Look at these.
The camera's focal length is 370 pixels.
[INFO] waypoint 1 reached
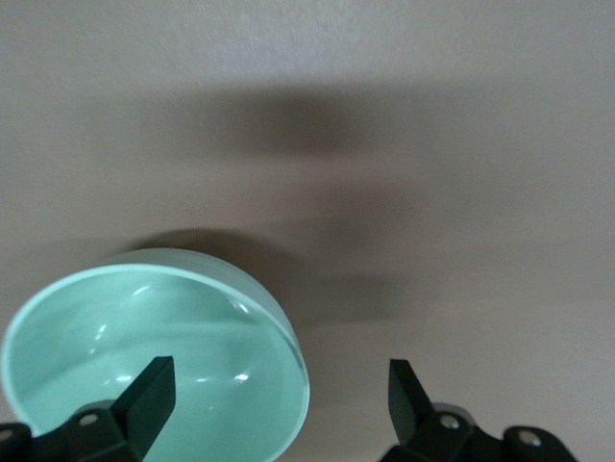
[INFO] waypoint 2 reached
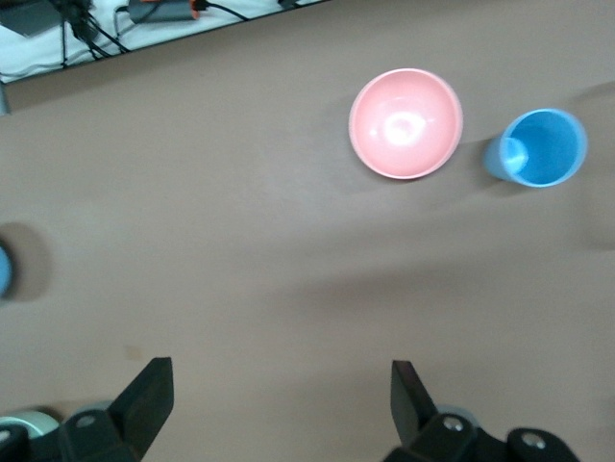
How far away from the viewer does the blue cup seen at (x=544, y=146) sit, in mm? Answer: 456
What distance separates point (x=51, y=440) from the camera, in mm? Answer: 101
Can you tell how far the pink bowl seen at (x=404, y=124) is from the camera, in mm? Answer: 506
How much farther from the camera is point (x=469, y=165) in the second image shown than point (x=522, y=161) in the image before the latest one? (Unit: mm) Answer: 327
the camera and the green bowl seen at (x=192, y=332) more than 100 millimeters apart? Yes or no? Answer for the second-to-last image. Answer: yes
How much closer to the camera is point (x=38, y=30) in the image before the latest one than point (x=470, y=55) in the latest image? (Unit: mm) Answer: 342
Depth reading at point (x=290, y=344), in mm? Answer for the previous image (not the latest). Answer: 157
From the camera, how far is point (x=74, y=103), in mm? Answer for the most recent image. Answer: 576
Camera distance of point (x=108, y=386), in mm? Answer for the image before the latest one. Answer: 198
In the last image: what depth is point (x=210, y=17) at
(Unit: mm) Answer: 537
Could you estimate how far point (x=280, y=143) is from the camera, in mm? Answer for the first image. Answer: 178
